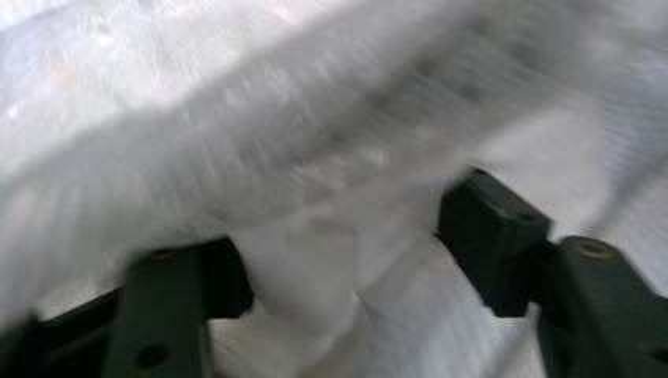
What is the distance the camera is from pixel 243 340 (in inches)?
4.06

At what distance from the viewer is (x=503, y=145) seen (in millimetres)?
176

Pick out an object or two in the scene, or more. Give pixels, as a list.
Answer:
- cloth [315, 260]

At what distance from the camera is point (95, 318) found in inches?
2.60

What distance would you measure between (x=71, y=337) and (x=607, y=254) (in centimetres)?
10.8

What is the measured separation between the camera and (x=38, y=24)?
0.20 metres

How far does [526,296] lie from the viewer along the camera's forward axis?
0.265 feet

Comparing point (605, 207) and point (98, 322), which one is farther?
point (605, 207)

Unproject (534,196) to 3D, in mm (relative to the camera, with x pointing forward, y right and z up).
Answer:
(163, 96, -3)

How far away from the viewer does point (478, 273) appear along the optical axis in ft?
0.28

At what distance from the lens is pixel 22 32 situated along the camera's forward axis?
195mm

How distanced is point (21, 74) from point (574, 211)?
0.29m

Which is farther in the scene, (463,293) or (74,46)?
(74,46)

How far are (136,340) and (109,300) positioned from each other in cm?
2.2

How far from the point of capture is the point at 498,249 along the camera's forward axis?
78 mm

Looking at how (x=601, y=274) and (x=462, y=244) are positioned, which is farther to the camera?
(x=462, y=244)

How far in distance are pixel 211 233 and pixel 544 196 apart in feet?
0.51

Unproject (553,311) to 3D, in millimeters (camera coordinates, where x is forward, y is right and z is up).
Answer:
(70, 46, -25)
